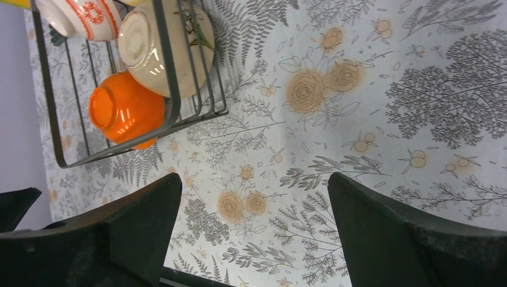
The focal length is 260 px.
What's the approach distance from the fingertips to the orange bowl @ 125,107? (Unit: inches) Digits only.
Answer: 6.5
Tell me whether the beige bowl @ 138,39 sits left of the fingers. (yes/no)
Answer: Yes
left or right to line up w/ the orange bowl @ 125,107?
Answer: left
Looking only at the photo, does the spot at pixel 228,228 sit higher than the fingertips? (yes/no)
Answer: No
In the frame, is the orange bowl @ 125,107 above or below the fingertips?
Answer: Above
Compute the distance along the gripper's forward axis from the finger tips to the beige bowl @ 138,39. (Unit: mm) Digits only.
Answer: 181
